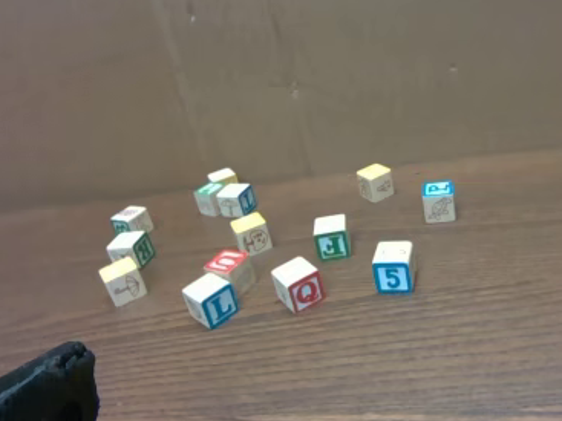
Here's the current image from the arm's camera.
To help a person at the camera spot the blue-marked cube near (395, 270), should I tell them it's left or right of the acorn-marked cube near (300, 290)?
Right.
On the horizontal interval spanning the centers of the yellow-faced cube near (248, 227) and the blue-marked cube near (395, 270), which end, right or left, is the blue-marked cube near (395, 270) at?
Right.
